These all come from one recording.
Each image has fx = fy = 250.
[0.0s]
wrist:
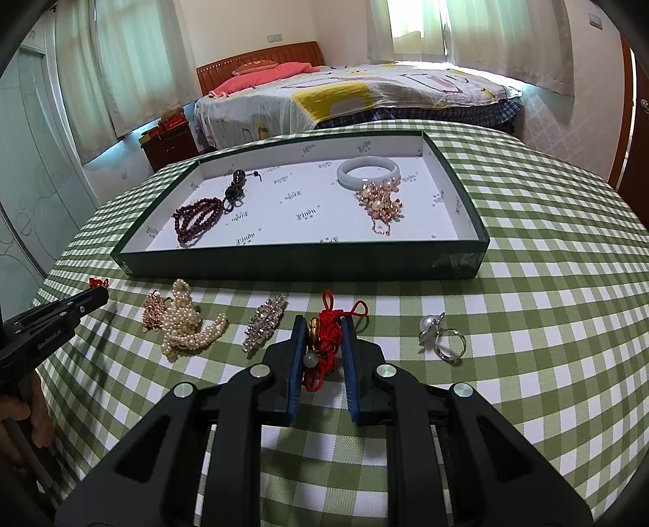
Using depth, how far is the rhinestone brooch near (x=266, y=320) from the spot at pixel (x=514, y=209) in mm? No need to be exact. about 249 mm
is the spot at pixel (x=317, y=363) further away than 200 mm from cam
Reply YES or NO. NO
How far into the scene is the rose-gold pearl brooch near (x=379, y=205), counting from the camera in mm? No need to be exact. about 204 mm
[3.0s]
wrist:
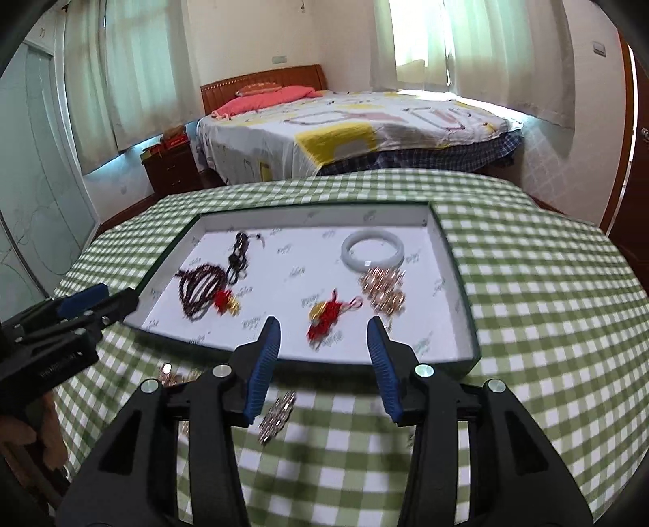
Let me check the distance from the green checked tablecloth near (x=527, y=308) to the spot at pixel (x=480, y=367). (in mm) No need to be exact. about 93 mm
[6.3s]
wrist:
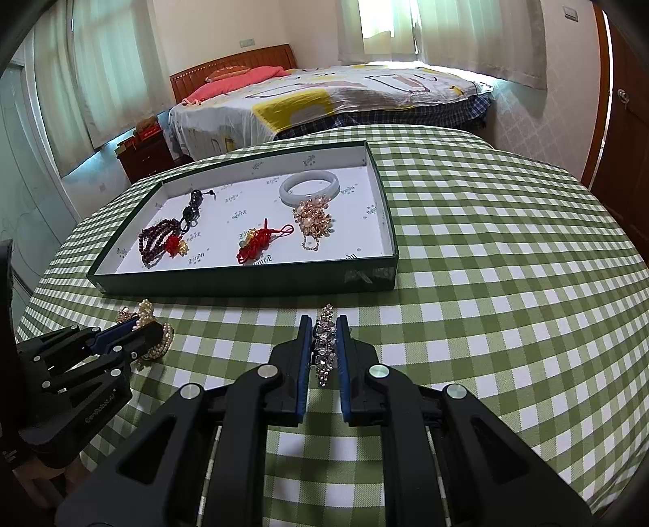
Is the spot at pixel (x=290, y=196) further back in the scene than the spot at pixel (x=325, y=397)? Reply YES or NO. YES
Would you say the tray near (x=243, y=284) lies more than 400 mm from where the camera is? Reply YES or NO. NO
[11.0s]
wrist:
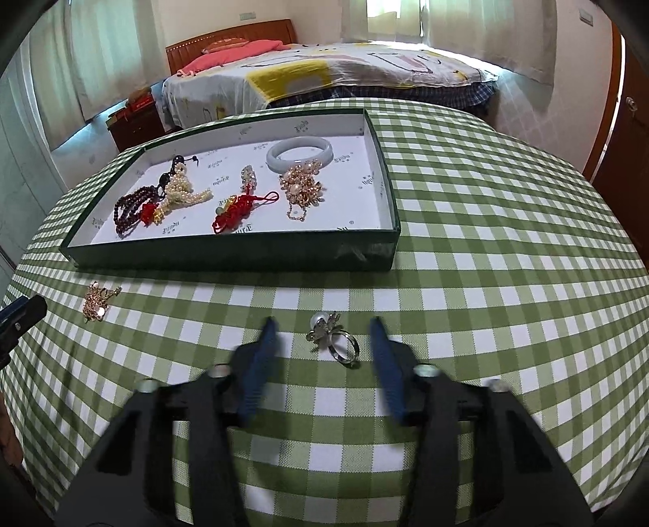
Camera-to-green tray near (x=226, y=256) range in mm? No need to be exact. about 147 mm
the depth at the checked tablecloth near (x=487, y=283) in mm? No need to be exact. about 139 mm
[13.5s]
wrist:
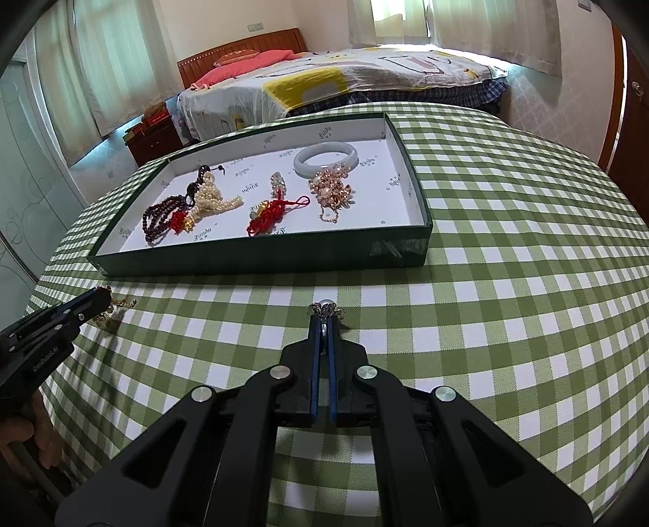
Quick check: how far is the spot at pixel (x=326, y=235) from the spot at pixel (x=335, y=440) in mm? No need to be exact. about 106 mm
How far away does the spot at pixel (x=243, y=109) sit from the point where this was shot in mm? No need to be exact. about 583 mm
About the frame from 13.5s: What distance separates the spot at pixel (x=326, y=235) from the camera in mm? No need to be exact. about 135 mm
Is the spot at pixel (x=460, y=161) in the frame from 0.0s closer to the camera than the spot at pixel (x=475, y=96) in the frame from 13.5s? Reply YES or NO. YES
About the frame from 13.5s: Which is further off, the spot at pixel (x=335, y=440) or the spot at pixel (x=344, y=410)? the spot at pixel (x=335, y=440)
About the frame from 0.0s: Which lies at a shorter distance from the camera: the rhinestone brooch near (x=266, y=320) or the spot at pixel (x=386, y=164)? the rhinestone brooch near (x=266, y=320)
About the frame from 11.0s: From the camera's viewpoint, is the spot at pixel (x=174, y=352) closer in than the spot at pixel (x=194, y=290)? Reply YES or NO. YES
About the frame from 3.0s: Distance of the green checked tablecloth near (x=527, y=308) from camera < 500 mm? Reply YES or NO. YES
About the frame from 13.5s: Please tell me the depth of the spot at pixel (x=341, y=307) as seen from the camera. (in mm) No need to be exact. about 144 mm
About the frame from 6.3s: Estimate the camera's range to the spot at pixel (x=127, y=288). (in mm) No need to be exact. about 198 mm
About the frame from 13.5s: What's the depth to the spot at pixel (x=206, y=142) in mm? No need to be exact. about 441 mm
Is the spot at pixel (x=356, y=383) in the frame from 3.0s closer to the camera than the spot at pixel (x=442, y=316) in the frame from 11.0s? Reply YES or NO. NO
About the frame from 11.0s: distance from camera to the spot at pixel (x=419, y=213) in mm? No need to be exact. about 183 mm
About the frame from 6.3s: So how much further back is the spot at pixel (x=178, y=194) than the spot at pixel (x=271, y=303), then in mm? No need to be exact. about 169 mm
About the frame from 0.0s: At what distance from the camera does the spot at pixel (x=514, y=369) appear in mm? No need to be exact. about 101 mm
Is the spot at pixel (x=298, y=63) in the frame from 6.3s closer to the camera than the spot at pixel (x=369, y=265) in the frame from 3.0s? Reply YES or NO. NO
